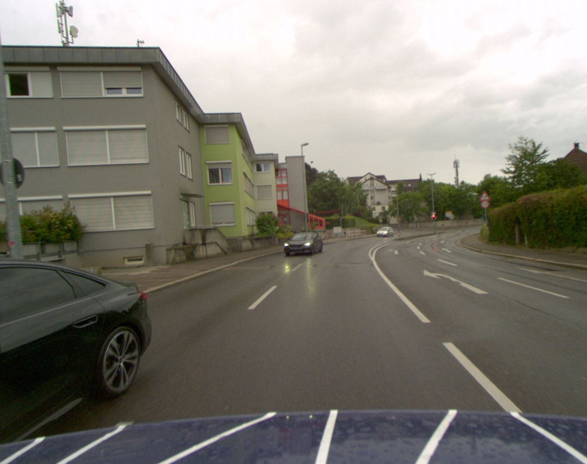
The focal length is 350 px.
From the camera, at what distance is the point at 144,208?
18268 mm

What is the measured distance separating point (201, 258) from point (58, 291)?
18.5 m

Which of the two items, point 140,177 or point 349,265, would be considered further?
point 140,177

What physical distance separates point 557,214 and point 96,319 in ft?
56.1

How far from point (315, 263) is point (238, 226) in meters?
12.0

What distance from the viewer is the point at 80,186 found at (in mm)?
18090

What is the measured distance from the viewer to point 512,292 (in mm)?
7942

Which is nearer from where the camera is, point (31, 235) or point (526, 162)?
point (31, 235)

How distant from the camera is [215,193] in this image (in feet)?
92.5

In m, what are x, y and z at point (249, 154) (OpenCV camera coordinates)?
(-4.54, -8.29, 38.80)

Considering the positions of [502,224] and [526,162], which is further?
[526,162]

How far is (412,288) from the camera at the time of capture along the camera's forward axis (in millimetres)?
9406

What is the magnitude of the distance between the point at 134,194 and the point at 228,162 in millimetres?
10164

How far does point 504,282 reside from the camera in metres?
9.72

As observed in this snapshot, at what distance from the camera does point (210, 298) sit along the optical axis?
9.52 metres

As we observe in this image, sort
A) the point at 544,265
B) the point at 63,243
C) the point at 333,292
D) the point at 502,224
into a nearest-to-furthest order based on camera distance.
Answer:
1. the point at 333,292
2. the point at 544,265
3. the point at 63,243
4. the point at 502,224

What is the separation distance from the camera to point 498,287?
8.76m

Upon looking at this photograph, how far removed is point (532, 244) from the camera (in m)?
17.7

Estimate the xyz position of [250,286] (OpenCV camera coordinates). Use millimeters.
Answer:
(-1274, 1711, 11283)

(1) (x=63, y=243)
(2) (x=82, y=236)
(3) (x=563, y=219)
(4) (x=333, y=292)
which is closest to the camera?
(4) (x=333, y=292)

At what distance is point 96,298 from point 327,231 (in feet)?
149

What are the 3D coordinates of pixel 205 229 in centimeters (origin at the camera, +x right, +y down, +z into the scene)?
(-610, -18, 2618)

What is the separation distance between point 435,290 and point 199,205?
20.3 meters
